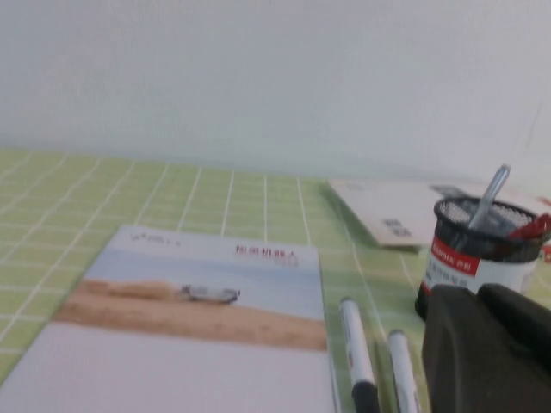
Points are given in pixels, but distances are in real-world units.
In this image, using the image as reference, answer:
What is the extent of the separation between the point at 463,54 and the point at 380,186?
212 millimetres

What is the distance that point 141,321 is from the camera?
0.41 m

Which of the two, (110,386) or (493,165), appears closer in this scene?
(110,386)

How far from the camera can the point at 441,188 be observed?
745 millimetres

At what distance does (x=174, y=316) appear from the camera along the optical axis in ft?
1.38

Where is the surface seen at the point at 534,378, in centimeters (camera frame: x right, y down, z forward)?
(3.7, 2.3, 7.4)

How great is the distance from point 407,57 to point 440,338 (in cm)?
68.1

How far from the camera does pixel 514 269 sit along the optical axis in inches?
15.66

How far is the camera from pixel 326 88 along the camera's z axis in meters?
0.74

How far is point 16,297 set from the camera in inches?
16.77

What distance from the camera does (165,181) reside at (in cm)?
70.8

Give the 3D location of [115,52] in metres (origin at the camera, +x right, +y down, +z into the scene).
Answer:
(-0.213, -0.223, 0.724)

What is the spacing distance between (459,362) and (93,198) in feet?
1.96

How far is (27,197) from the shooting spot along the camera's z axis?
2.025ft

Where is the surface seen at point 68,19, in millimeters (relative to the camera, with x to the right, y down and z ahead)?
(-271, -262, 708)

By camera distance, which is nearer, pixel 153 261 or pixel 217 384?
pixel 217 384

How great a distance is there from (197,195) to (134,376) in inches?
13.59

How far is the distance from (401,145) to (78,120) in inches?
18.73

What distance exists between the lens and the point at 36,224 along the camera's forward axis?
0.55 meters

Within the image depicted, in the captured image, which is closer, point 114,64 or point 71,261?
point 71,261

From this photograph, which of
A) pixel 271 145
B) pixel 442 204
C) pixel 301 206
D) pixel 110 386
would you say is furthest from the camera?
pixel 271 145

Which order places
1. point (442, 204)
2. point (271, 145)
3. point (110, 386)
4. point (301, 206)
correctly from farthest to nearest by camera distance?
1. point (271, 145)
2. point (301, 206)
3. point (442, 204)
4. point (110, 386)

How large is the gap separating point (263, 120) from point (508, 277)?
0.45m
